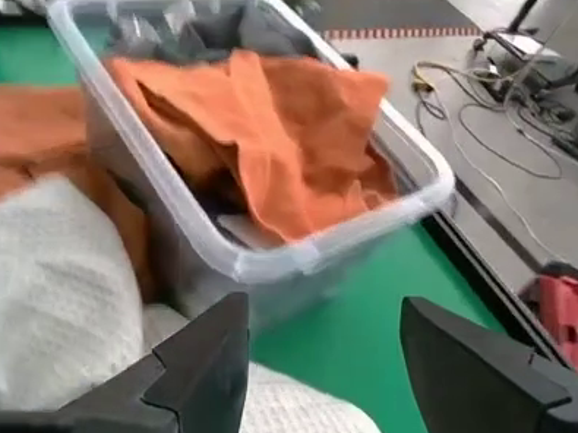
Which is further off, the spot at pixel (201, 347) or the spot at pixel (542, 236)?
The spot at pixel (542, 236).

Depth to the spot at pixel (546, 183), please.
221.9cm.

How much distance separates the camera from the spot at pixel (360, 139)?
31.5cm.

How much is the distance from the spot at pixel (381, 130) to the spot at pixel (546, 183)?
220.7cm.

Between the spot at pixel (381, 130) and the spot at pixel (498, 98), which is at greater depth?
The spot at pixel (498, 98).

What's the depth to the spot at pixel (113, 18)?
33.9cm.

Now find how far the spot at pixel (201, 347) is from the spot at pixel (360, 139).
25.7cm.

